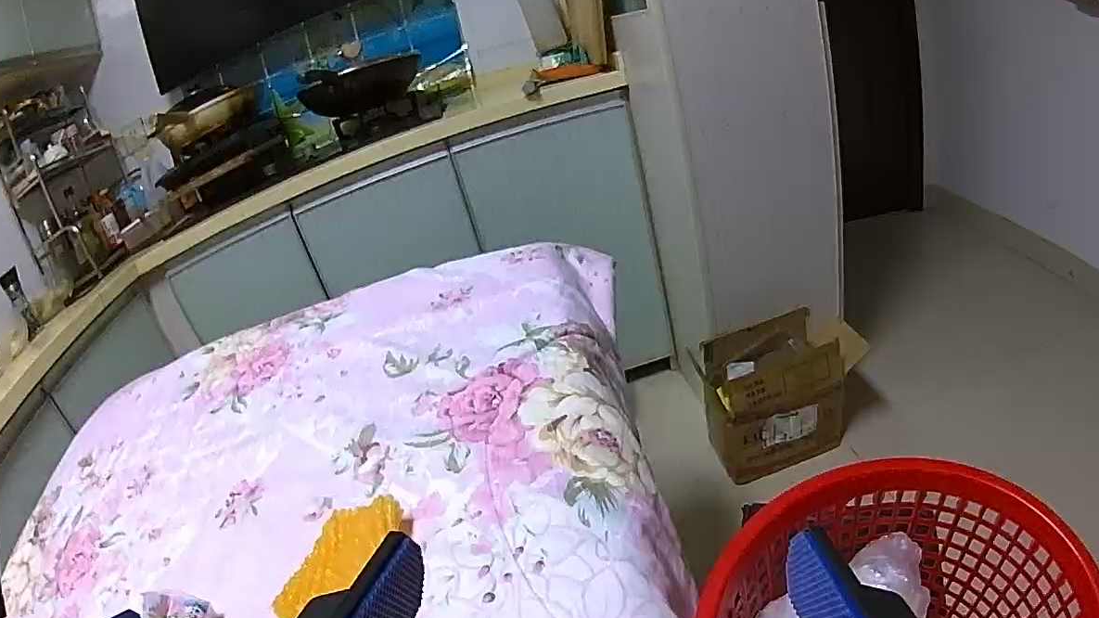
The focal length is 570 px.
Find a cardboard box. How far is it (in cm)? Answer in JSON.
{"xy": [773, 380], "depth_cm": 102.1}
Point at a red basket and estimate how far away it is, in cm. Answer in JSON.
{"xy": [1009, 577], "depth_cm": 24.6}
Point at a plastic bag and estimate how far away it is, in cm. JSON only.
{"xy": [886, 564], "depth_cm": 23.8}
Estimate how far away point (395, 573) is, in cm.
9.9
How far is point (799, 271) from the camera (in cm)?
108.5
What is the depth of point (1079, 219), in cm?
131.3
